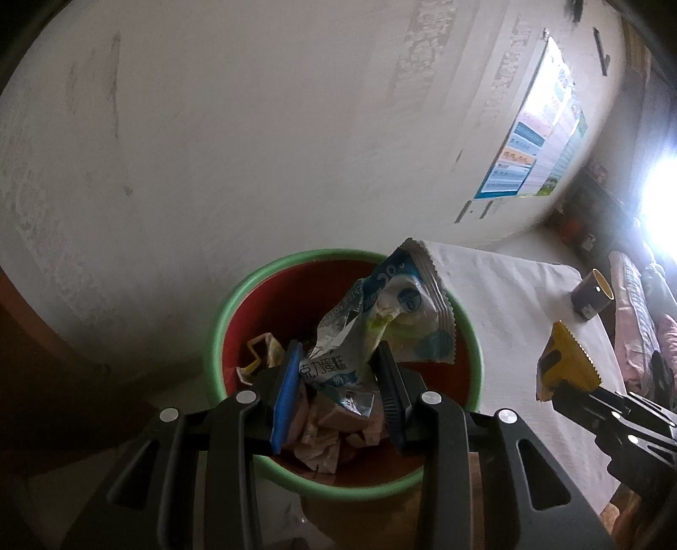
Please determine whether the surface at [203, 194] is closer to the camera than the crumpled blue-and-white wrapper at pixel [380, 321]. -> no
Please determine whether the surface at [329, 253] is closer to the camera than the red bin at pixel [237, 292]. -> no
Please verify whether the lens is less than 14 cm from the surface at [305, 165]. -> no
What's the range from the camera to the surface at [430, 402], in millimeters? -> approximately 73 mm
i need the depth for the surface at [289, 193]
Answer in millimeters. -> approximately 348 mm
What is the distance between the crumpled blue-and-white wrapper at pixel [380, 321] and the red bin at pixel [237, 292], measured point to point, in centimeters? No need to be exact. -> approximately 14 cm
